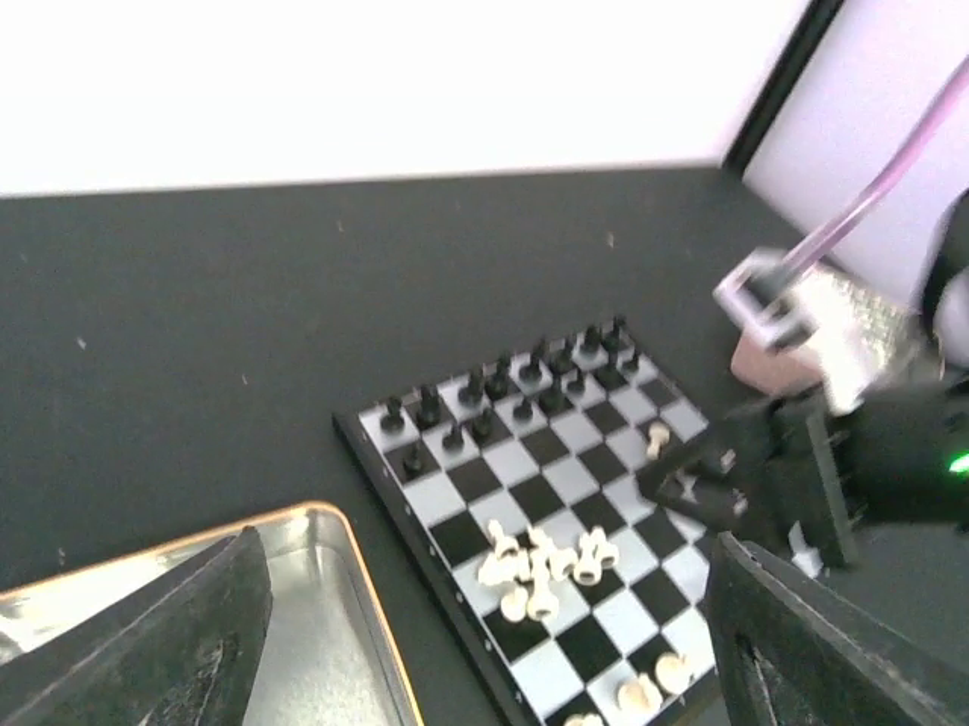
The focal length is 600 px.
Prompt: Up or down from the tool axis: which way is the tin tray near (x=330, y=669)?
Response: down

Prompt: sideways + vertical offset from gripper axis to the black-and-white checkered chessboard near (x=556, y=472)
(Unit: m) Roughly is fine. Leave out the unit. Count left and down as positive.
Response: -0.04, 0.18

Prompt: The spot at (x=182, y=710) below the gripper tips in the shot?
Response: yes

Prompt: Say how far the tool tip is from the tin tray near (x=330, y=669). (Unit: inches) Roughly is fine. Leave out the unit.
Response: 11

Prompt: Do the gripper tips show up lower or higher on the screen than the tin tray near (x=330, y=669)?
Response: higher

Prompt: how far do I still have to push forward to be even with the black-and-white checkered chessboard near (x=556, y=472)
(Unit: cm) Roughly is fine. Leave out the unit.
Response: 28

